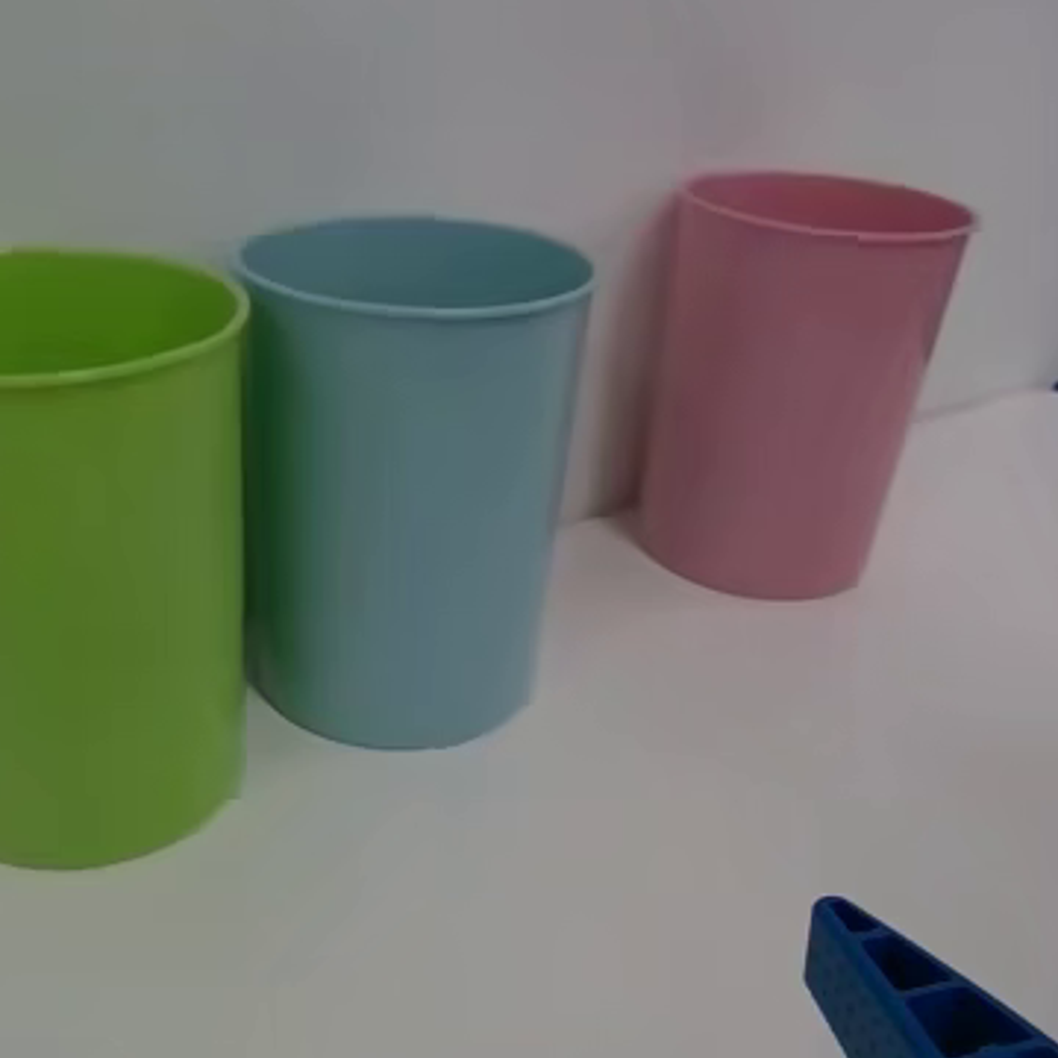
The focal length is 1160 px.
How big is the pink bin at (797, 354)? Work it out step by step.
Physical span ≈ 26.6 cm
Edge pixels: (771, 598), (832, 177)
Span in pixels = sqrt((832 - 771)^2 + (598 - 177)^2) = 425 px
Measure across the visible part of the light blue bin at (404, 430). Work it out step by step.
Physical span ≈ 26.5 cm
Edge pixels: (415, 218), (415, 745)
Span in pixels = 745 - 218 = 527 px
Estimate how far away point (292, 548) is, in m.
0.533
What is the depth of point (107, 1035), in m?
0.419
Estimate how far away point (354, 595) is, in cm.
52.9
